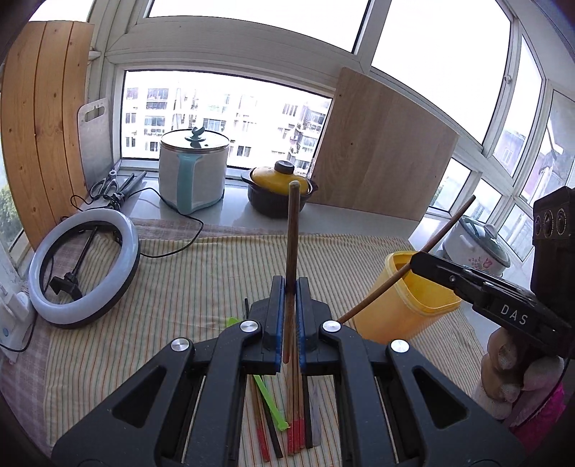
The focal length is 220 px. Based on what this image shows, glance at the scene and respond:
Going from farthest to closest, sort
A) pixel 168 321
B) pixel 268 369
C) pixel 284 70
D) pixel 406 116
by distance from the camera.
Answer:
1. pixel 406 116
2. pixel 284 70
3. pixel 168 321
4. pixel 268 369

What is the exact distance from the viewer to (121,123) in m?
0.470

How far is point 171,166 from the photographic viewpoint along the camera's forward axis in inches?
15.77

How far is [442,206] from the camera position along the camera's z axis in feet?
3.369

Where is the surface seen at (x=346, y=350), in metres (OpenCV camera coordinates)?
(0.020, 0.042, 0.066)

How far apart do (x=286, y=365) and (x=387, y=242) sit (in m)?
0.463

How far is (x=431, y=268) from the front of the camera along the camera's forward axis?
14.0 cm

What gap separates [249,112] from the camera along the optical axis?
22.53 inches

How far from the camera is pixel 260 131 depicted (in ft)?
2.022

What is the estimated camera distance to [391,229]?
691mm

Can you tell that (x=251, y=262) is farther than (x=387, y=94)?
No

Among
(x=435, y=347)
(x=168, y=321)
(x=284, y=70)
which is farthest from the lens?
(x=284, y=70)

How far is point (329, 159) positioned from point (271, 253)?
0.330 metres

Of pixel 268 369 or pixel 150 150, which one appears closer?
pixel 268 369

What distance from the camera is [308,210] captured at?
62.8 cm

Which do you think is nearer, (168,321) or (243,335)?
(243,335)

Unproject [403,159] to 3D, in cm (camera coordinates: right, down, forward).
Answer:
(38.4, -22.9, 64.5)

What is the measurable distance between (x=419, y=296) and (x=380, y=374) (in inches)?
13.95

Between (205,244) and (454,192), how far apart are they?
126.2 centimetres

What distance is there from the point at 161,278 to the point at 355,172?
58.2cm

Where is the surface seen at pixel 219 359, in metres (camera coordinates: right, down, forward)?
(-0.022, 0.043, 0.061)

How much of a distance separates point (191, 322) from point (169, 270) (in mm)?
103

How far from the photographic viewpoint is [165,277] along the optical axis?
0.316m
